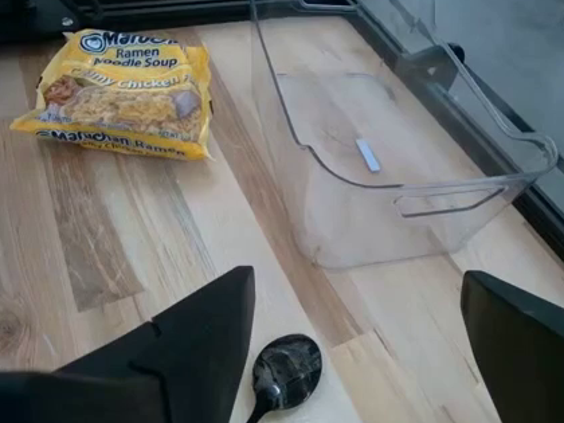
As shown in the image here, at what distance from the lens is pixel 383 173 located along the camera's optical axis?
0.387 meters

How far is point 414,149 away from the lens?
0.413 meters

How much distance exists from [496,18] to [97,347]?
314.8cm

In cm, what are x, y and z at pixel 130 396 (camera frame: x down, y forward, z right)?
(2.2, 5.2, -1.7)

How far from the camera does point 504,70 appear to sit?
90.77 inches

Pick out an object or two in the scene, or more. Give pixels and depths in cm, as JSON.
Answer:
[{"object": "black spoon", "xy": [284, 369], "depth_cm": 26.2}]

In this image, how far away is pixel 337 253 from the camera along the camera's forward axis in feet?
1.004

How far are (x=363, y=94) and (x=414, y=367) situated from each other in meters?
0.284

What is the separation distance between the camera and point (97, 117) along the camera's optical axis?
328 mm

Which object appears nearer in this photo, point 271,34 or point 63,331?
point 63,331

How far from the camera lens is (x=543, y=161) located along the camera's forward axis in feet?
0.875

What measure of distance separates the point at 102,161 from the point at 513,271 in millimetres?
341

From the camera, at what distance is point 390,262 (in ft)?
1.084

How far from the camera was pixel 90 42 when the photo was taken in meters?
0.374

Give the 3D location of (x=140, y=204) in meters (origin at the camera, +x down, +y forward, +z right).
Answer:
(-0.005, 0.334, -0.104)

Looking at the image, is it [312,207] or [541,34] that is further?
[541,34]

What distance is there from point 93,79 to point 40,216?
0.112m
